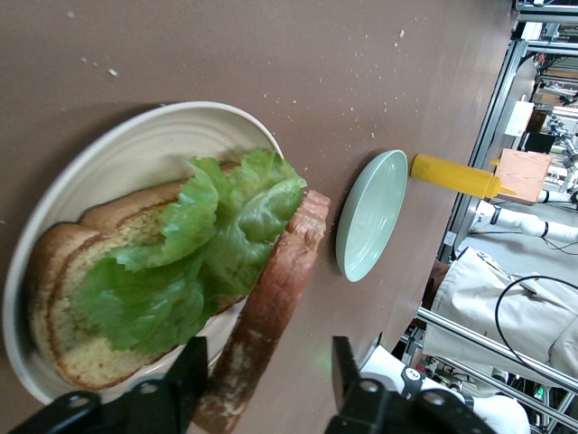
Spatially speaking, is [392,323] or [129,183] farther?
[392,323]

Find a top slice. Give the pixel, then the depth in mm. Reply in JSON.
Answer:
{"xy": [270, 307], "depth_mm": 153}

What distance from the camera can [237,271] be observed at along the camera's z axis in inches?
9.36

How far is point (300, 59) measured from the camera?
0.28m

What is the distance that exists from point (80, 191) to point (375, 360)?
36.43 inches

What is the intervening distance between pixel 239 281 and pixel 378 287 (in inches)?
23.39

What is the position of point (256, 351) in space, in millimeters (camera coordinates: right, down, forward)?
(-16, 56, 152)

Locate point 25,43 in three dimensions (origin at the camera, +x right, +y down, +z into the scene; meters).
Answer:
(-0.106, -0.071, 0.139)

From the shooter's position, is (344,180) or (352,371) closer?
(352,371)

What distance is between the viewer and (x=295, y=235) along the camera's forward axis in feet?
0.55

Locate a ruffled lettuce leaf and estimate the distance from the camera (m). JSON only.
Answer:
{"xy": [194, 253], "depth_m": 0.201}

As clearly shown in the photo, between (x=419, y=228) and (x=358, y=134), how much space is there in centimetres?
59.8

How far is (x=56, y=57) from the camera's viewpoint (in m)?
0.15

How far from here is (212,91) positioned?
8.73 inches

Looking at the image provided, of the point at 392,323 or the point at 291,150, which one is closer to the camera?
the point at 291,150

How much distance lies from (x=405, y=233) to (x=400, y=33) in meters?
0.49

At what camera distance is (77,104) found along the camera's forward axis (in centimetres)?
16.1

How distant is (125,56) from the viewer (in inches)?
6.74

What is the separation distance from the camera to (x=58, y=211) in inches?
6.27
